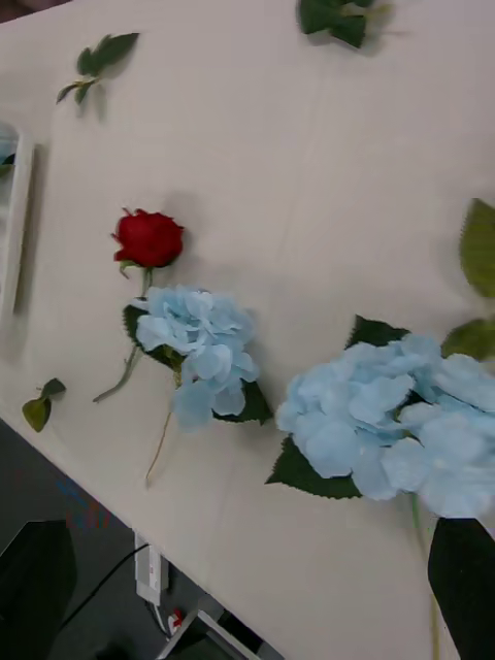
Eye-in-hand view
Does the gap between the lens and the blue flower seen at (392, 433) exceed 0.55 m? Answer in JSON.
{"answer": false}

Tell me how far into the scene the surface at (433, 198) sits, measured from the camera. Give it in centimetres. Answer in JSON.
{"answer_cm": 33.1}

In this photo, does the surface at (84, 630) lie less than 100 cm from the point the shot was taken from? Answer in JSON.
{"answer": false}

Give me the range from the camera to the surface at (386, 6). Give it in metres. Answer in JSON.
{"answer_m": 0.348}

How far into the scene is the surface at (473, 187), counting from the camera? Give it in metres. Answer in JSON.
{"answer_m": 0.314}

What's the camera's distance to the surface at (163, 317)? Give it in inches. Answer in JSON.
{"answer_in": 15.8}

